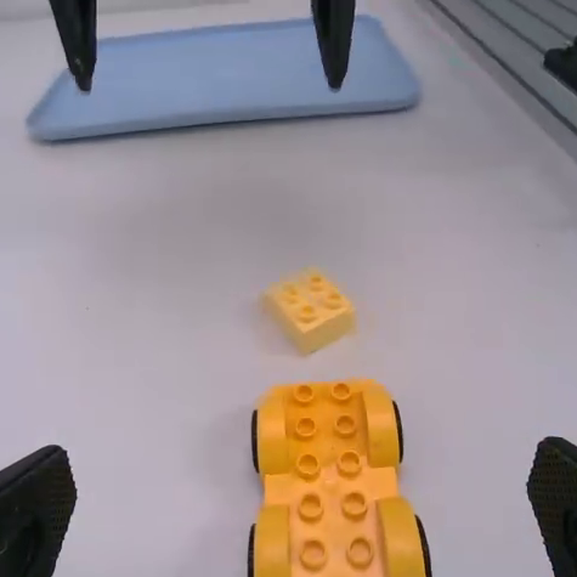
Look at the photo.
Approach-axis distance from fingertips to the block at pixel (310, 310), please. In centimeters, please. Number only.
15.1
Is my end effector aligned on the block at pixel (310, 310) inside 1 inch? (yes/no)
No.
